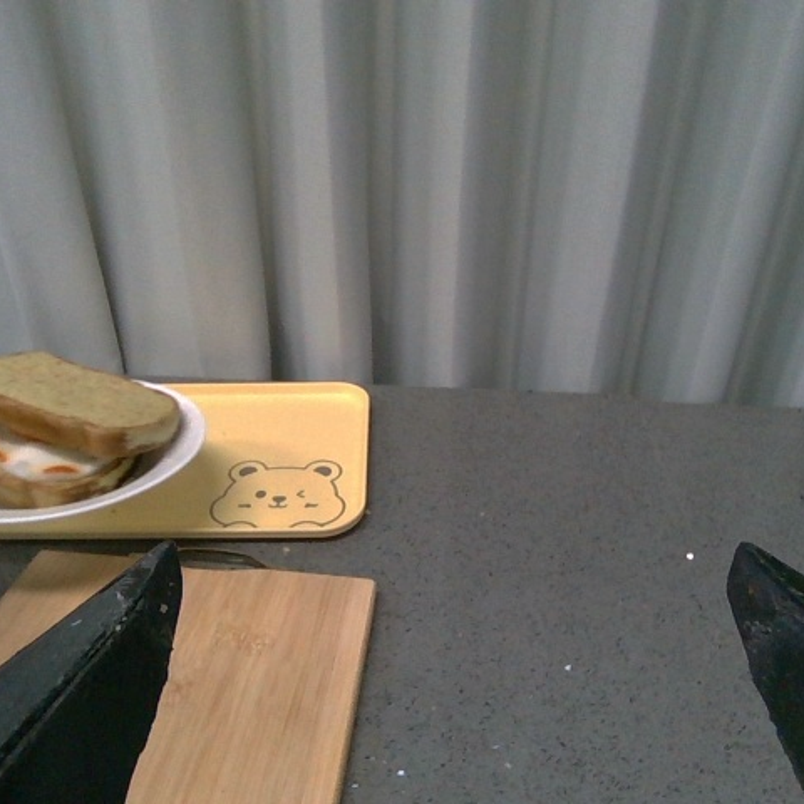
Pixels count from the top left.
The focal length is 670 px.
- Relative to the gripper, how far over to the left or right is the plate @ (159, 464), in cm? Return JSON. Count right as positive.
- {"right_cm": -16.0}
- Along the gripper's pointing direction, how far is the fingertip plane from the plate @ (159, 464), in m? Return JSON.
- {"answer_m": 0.290}
